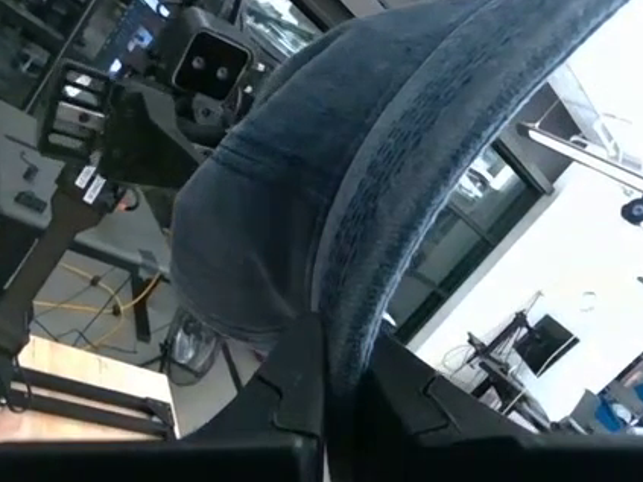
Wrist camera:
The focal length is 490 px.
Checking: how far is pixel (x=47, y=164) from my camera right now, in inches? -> 48.3 inches
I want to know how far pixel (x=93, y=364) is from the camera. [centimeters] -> 98.0 centimeters
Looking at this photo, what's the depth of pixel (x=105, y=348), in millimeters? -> 2450 millimeters
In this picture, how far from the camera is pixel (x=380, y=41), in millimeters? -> 126 millimeters
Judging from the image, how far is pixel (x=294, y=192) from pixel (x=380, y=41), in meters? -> 0.044 meters
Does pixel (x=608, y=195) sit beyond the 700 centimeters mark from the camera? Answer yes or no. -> No
